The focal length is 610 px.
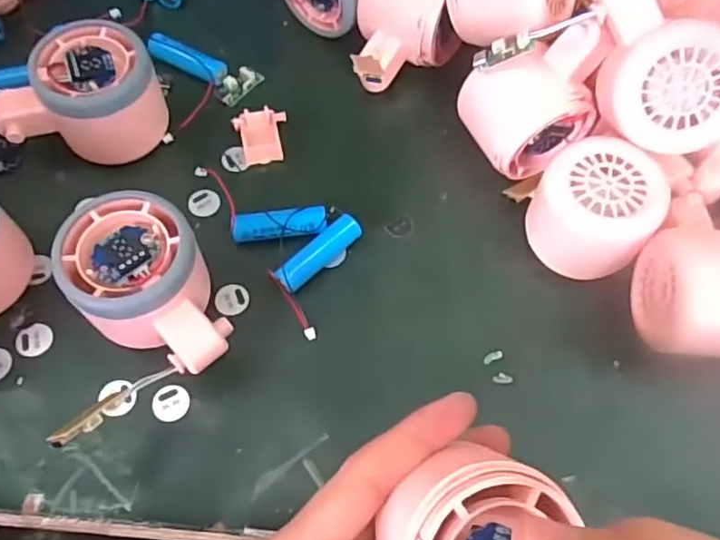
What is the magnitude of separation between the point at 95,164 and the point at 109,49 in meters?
0.064

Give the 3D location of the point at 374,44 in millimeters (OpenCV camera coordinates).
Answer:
(9, -130, 351)

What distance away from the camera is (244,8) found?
39.9cm

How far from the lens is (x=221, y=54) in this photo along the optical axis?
0.377 metres

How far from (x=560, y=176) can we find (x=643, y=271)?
0.062m

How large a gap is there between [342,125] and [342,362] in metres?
0.149

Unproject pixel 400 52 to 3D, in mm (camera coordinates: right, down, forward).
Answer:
(23, -124, 345)

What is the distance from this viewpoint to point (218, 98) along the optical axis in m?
0.356

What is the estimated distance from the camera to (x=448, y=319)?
303 millimetres

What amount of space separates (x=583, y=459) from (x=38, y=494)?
24.2 cm

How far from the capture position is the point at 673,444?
283 mm

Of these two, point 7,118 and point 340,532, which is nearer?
point 340,532

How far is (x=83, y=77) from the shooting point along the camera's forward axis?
0.305m

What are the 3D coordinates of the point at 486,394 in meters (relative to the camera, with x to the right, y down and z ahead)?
(0.060, 0.059, 0.288)

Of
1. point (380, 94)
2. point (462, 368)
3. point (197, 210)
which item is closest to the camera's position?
point (462, 368)

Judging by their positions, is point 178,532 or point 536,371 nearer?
point 178,532

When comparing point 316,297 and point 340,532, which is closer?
point 340,532

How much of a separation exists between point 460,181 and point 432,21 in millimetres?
88

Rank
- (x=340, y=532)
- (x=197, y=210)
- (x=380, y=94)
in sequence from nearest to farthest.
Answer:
1. (x=340, y=532)
2. (x=197, y=210)
3. (x=380, y=94)

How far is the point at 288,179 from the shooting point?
1.123 feet

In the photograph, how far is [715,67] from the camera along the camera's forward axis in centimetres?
26.1

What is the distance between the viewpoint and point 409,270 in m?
0.313

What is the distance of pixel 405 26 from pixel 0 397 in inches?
11.01
